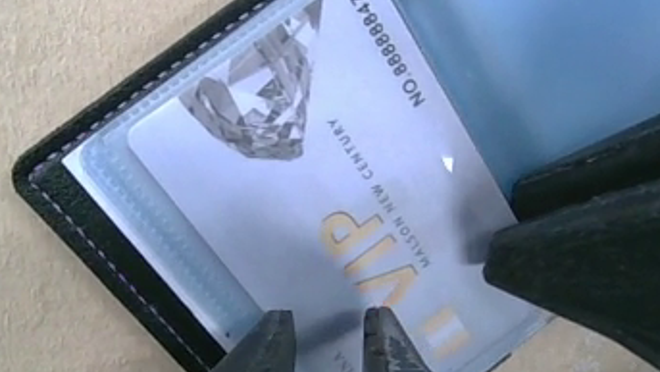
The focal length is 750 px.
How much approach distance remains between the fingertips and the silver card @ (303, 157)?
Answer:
about 0.9 inches
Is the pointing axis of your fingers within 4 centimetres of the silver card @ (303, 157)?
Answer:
yes
